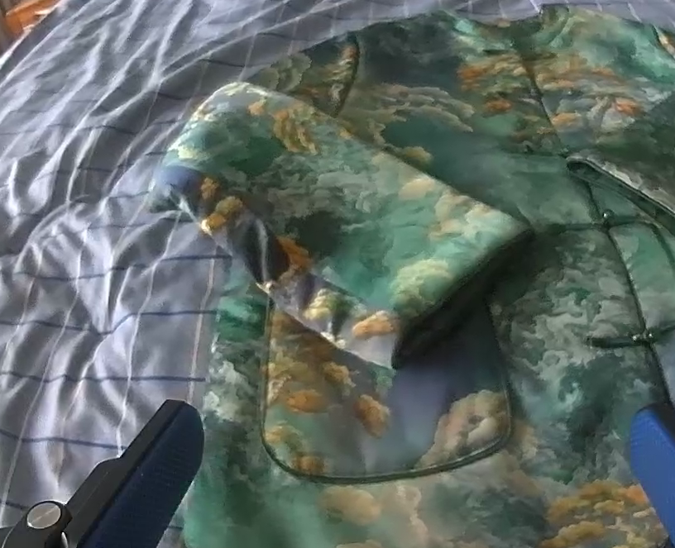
**Can you tell how far the spot at <371, 526> is from the camera? Give it in mm.**
243

**What's the distance to the spot at <388, 126> from the camera position? Give it in mm.**
455

**I'd like the distance from the camera to the spot at <484, 348>. Give it in mm.**
291

**Which object has the greater depth, the spot at <533, 217> or the spot at <618, 364>?**
spot at <533, 217>

**Looking at this photo, what's the depth of the spot at <368, 494>? Give it in mm.**
252

**Distance of the spot at <491, 366> from the lens? Give it in mm.**
284

**What distance separates the spot at <618, 364> from the spot at <388, 126>? Give it in mm.**
294

**Next, the distance between the spot at <371, 526> and the spot at <484, 348>. Give it in mm.**
123

